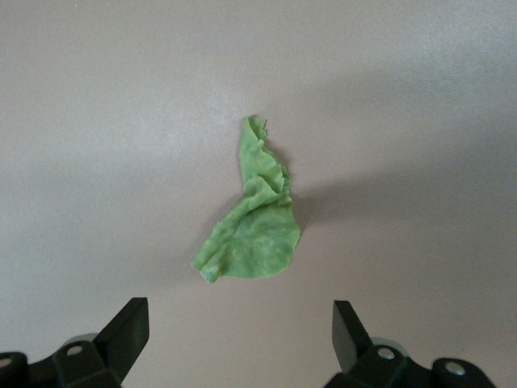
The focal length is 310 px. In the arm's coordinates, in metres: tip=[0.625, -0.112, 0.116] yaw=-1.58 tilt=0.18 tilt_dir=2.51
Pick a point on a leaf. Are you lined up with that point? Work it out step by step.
Leaf: pixel (250, 244)
Spot straight below the gripper: (263, 236)
Gap right in the picture ≈ -0.012 m
Gap up in the picture ≈ -0.009 m
Picture right, in the arm's axes = (cos(yaw), sin(yaw)) = (cos(-1.58), sin(-1.58)) = (-0.009, -1.000)
Picture up, in the arm's axes = (-sin(yaw), cos(yaw)) = (1.000, -0.009)
Move = gap right × picture right + gap up × picture up = -0.012 × (-0.009, -1.000) + (-0.009) × (1.000, -0.009) = (-0.009, 0.012) m
Target = tip + move = (0.625, -0.112) + (-0.009, 0.012) = (0.616, -0.100) m
Length of the move = √((-0.009)² + 0.012²) = 0.015 m
Lined up (within 0.02 m)? 0.015 < 0.02, so yes
